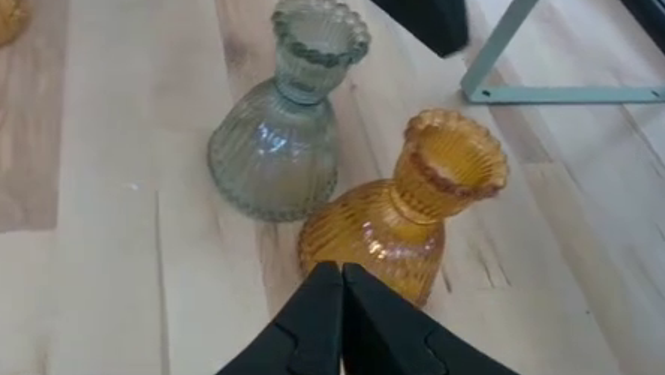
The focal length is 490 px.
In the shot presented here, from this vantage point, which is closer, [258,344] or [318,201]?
[258,344]

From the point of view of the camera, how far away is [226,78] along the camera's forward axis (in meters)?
0.276

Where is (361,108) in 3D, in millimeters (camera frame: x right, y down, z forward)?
(17, -47, 296)

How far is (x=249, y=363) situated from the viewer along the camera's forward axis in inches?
2.42

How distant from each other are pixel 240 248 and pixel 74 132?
0.322ft

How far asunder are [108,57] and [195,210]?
4.15 inches

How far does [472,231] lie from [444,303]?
49 millimetres

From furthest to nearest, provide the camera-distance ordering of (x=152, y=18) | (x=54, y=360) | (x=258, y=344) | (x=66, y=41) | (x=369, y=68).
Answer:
(x=369, y=68)
(x=152, y=18)
(x=66, y=41)
(x=54, y=360)
(x=258, y=344)

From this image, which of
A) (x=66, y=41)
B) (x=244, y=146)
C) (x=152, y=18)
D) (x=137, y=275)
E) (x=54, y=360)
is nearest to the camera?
(x=54, y=360)

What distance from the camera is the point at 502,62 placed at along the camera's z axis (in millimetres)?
370

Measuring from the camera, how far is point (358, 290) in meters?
0.088

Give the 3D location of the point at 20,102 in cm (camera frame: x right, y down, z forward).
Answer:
(-15.1, -4.1, 22.6)

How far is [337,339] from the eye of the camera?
0.071 meters

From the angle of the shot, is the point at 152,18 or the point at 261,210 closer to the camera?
the point at 261,210

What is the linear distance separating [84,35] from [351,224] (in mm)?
186

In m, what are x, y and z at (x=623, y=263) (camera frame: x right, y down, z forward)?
(0.166, 0.044, 0.291)

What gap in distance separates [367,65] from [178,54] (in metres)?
0.119

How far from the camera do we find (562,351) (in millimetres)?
244

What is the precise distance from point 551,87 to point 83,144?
0.316 m

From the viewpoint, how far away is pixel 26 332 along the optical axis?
173 mm

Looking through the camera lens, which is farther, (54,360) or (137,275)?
(137,275)

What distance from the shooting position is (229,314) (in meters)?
0.202

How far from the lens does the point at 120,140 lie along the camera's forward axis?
23.2cm
